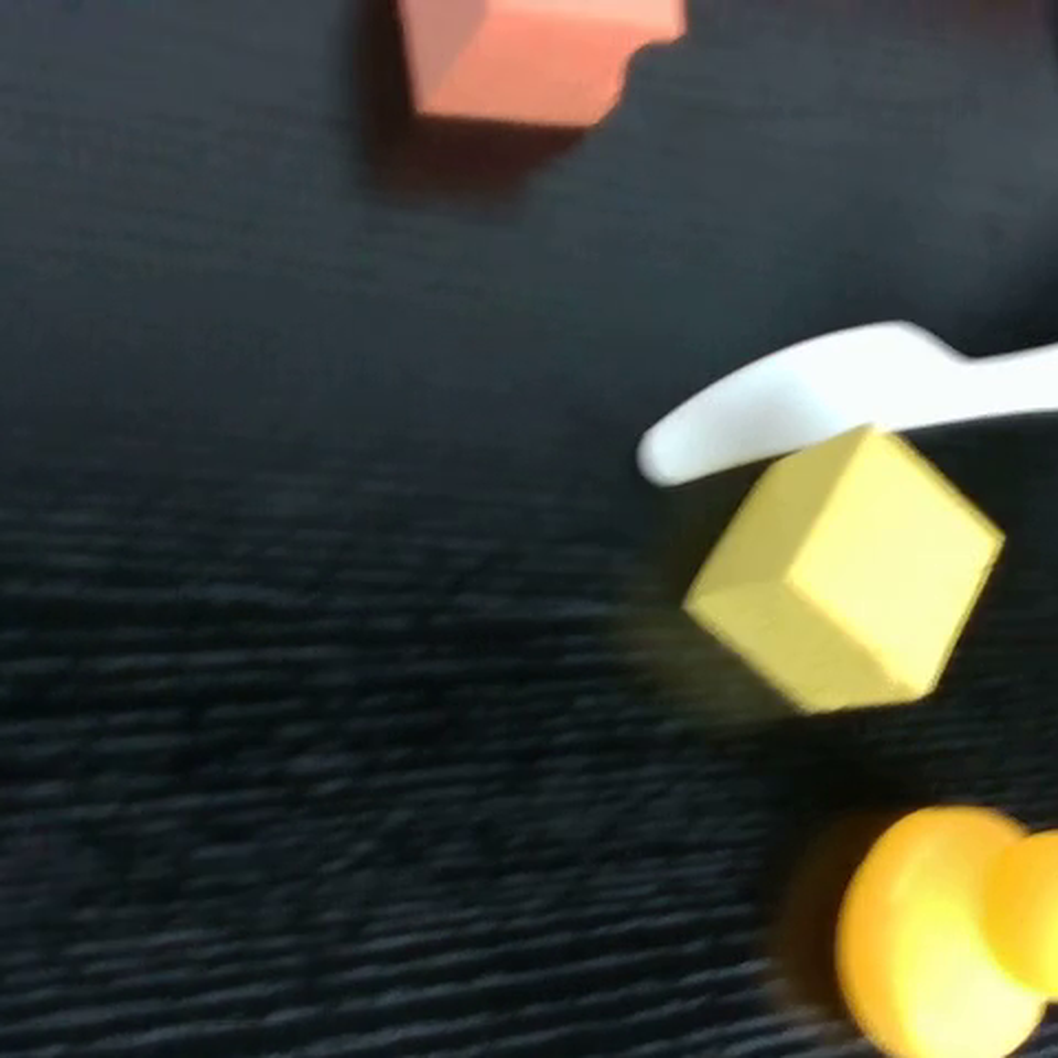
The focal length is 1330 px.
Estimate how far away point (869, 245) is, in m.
0.297
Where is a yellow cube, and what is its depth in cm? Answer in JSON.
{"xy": [845, 574], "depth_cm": 22.3}
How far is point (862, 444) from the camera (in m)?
0.232
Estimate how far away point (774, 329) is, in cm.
27.4
